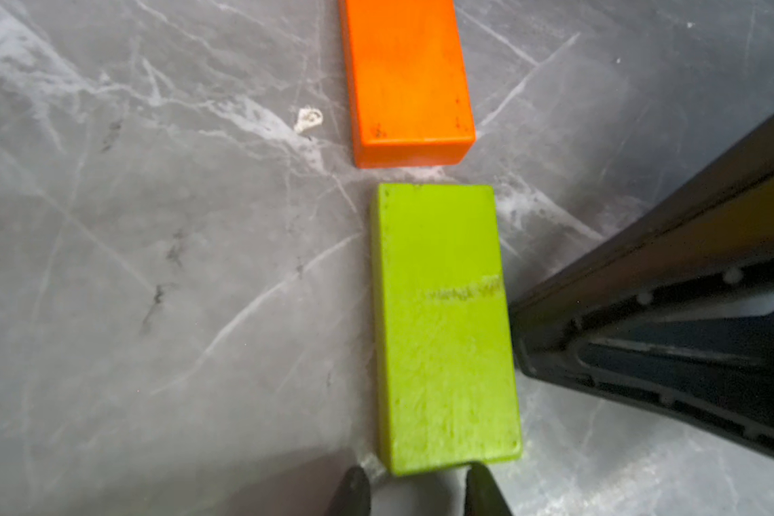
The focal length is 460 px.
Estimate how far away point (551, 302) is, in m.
0.10
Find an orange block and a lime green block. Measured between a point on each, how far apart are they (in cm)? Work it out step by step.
Orange block: at (409, 96), depth ≈ 11.1 cm
Lime green block: at (450, 416), depth ≈ 9.6 cm
Difference in the image plane ≈ 6.8 cm
Depth difference = 11.1 - 9.6 = 1.5 cm
Distance = √(difference in the image plane² + depth difference²) = √(6.8² + 1.5²) = 7.0 cm
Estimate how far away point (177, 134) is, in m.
0.11
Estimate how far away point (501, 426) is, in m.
0.10
